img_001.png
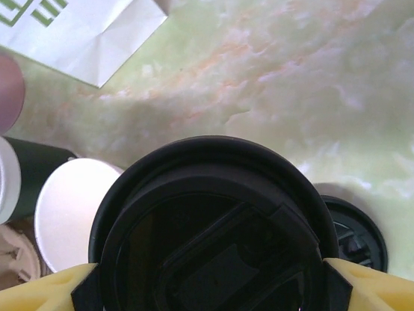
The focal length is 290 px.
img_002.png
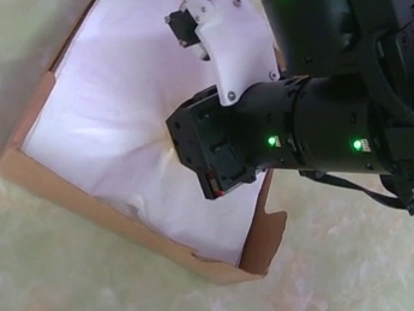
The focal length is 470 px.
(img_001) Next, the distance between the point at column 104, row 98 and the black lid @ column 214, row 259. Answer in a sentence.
The distance of the point at column 104, row 98 from the black lid @ column 214, row 259 is about 28.0 centimeters.
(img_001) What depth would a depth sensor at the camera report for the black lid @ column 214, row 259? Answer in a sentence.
The depth of the black lid @ column 214, row 259 is 8.9 centimeters.
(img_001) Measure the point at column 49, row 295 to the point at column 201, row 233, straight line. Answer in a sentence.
The vector from the point at column 49, row 295 to the point at column 201, row 233 has a length of 4.2 centimeters.
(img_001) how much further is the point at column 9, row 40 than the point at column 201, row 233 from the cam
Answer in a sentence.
The point at column 9, row 40 is farther from the camera than the point at column 201, row 233 by 13.4 centimeters.
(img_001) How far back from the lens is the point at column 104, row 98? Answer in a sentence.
The camera sees the point at column 104, row 98 at a depth of 32.5 centimeters.
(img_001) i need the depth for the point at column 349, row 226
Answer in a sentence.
Along the camera's viewing axis, the point at column 349, row 226 is 20.6 centimeters out.
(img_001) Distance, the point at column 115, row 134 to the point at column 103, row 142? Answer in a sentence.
The distance separating the point at column 115, row 134 and the point at column 103, row 142 is roughly 1.8 centimeters.
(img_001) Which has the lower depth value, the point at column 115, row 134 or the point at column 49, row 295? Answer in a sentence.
Weighing the point at column 115, row 134 against the point at column 49, row 295 for camera distance, the nearer is the point at column 49, row 295.
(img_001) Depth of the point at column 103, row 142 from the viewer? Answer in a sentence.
The point at column 103, row 142 is at a depth of 32.3 centimeters.
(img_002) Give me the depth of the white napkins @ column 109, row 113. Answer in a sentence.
The white napkins @ column 109, row 113 sits 36.3 centimeters from the camera.
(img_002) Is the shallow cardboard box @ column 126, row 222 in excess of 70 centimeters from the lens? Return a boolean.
false
